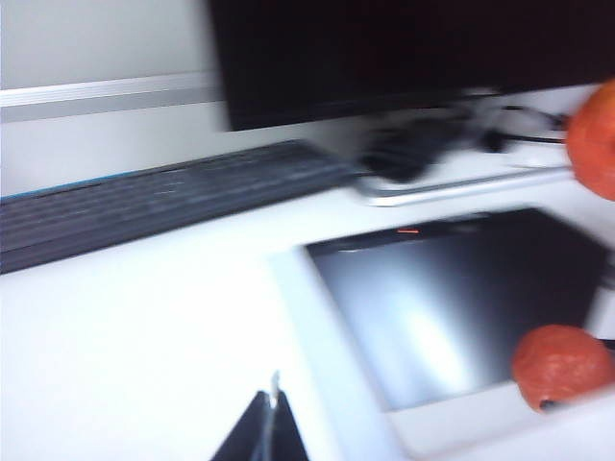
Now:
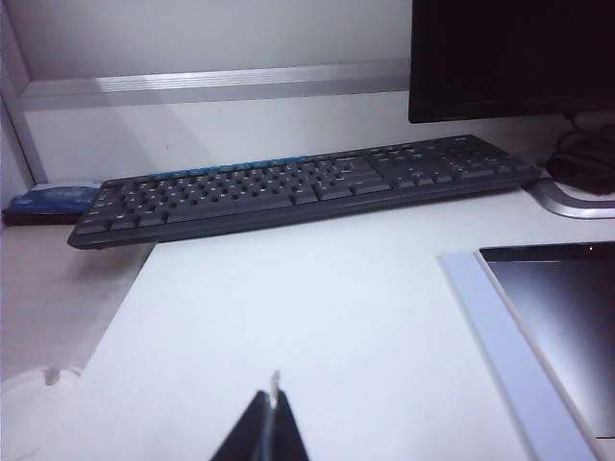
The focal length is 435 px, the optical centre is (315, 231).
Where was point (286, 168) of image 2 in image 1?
[115, 185]
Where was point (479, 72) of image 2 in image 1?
[285, 82]
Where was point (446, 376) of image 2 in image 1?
[263, 369]
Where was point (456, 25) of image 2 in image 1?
[256, 39]
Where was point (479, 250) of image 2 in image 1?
[303, 246]
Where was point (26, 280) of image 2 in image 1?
out of view
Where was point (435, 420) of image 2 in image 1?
hidden
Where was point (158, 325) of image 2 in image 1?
out of view
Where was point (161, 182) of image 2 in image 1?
out of view
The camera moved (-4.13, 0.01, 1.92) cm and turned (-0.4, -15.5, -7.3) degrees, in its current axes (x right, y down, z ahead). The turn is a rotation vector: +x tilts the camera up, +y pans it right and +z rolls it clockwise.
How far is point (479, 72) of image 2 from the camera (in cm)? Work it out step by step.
Match in image 1: (285, 82)
Lens distortion: small
Corrected for the turn = (285, 82) rotated by (0.4, 15.5, 7.3) degrees = (424, 80)
Parallax in x = 424 - 479 = -55 px
Pixels from centre = 424 - 315 = 109 px
Depth = (focal length × move right - pixels from centre × move ahead) / parallax = (435 × (-4.13) - 109 × 1.92) / (-55) = (-1796.55 - 209.28) / (-55) = -2005.83 / (-55) = 36.5 cm
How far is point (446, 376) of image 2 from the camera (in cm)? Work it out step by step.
Match in image 1: (263, 369)
Lens distortion: small
Corrected for the turn = (263, 369) rotated by (0.4, 15.5, 7.3) degrees = (364, 365)
Parallax in x = 364 - 446 = -82 px
Pixels from centre = 364 - 315 = 49 px
Depth = (focal length × move right - pixels from centre × move ahead) / parallax = (435 × (-4.13) - 49 × 1.92) / (-82) = (-1796.55 - 94.08) / (-82) = -1890.63 / (-82) = 23.1 cm
